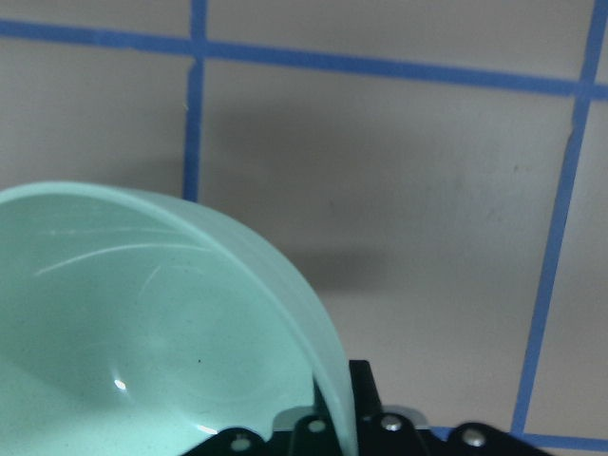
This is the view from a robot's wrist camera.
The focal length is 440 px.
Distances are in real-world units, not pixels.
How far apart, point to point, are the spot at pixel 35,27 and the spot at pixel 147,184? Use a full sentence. The segment joining the spot at pixel 35,27 and the spot at pixel 147,184 has a length of 11.1 cm.
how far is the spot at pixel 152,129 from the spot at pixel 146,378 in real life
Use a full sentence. The actual distance between the spot at pixel 146,378 and the spot at pixel 152,129 is close to 15.4 cm.
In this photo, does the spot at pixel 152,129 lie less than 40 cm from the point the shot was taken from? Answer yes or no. Yes
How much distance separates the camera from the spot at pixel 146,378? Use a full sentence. The spot at pixel 146,378 appears at a camera distance of 17.9 cm.
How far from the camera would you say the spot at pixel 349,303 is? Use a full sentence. From where the picture was taken, the spot at pixel 349,303 is about 29.1 cm away.
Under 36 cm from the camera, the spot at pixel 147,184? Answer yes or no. Yes
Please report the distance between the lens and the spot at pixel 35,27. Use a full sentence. In this image, the depth of the spot at pixel 35,27 is roughly 25.9 cm.
